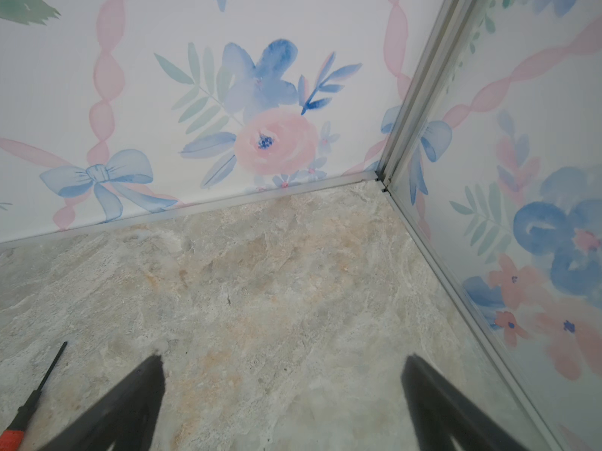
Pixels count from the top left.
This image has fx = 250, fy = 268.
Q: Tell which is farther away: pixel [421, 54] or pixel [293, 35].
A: pixel [421, 54]
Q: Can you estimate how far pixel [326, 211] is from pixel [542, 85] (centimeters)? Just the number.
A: 30.0
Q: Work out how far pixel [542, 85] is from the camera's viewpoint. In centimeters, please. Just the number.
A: 28.7
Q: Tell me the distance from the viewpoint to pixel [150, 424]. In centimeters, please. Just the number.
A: 8.1
